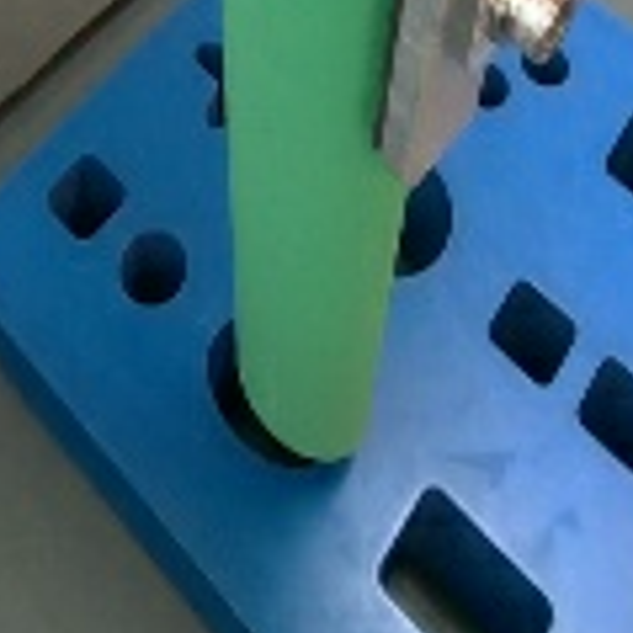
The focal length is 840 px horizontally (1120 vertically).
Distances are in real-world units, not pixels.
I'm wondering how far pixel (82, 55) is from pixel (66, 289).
around 13.3 centimeters
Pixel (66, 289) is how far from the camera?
around 26.6 centimeters
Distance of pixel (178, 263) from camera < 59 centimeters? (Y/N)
Y
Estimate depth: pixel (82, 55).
around 36.7 centimeters
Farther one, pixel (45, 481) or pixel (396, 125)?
pixel (45, 481)
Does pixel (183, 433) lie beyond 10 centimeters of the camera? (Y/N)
Y
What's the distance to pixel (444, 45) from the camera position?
around 12.2 centimeters
